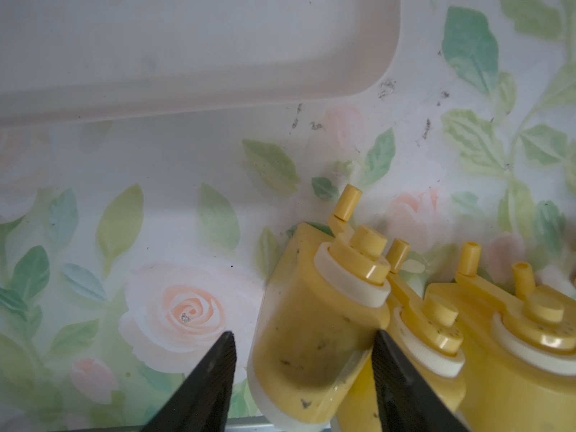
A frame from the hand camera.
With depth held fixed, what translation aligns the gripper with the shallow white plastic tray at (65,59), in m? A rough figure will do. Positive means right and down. [-0.14, -0.10]
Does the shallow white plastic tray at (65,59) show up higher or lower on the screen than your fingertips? Higher.
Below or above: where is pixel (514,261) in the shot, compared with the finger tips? Above.
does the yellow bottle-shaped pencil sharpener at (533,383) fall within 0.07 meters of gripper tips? No.
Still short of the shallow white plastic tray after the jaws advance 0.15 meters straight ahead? No.
